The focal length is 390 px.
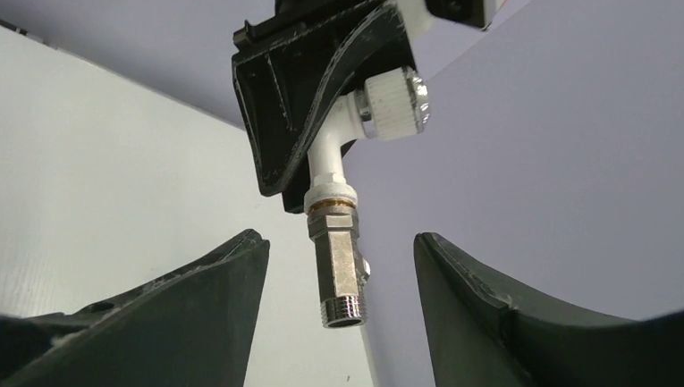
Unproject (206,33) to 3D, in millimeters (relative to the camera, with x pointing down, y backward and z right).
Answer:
(-291, -698, -247)

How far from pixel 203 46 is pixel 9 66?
0.954 ft

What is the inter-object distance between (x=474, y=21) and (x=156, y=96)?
0.662 m

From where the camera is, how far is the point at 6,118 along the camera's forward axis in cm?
51.1

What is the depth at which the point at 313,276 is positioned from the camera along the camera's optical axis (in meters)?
0.798

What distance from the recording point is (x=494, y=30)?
828 mm

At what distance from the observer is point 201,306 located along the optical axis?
8.8cm

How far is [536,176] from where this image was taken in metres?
0.693

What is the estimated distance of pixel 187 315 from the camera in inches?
3.15

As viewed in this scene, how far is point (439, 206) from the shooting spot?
0.817m

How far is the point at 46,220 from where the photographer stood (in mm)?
485

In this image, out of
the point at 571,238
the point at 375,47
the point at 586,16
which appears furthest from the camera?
the point at 586,16

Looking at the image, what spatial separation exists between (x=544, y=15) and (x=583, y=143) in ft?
0.956

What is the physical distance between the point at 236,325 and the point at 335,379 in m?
0.665

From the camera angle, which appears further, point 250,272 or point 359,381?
point 359,381

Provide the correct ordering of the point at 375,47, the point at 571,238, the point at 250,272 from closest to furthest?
1. the point at 250,272
2. the point at 375,47
3. the point at 571,238

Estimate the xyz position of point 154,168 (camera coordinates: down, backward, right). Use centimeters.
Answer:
(-4.2, -64.2, -31.2)

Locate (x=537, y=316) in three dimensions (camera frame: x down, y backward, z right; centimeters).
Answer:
(2.1, -6.6, 3.4)

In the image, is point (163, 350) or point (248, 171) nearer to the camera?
point (163, 350)

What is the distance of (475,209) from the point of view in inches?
29.91

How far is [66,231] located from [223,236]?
9.30 inches

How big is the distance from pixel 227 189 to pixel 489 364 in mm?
710

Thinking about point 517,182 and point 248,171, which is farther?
point 248,171
